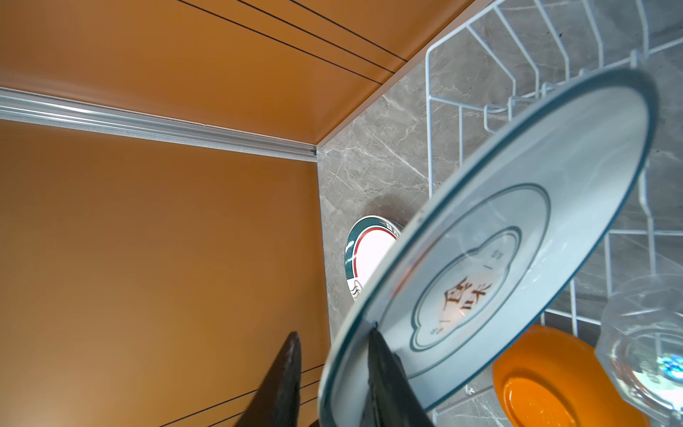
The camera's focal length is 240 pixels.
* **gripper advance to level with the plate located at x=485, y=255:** 3 cm
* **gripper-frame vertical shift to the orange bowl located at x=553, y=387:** 14 cm down
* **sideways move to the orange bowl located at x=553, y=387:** 20 cm to the right
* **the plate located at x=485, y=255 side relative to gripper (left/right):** right
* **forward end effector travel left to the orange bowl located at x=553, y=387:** 6 cm
